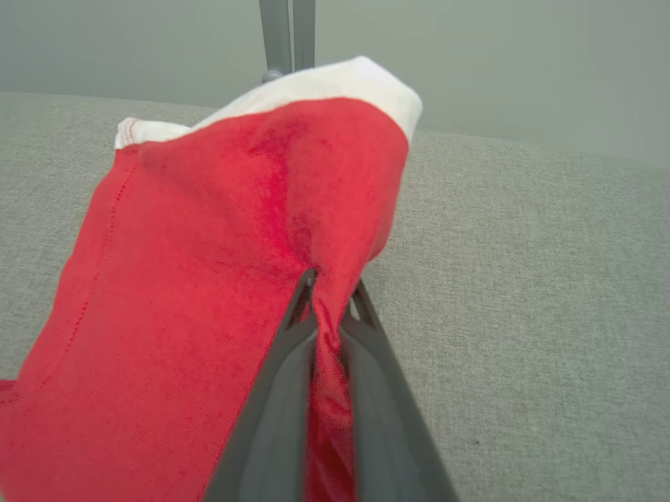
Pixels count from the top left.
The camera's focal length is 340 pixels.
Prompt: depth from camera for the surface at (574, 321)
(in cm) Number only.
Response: 21.0

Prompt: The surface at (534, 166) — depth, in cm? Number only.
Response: 28.8

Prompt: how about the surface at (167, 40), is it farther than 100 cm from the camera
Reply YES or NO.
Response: NO

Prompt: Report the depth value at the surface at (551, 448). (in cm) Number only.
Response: 17.0

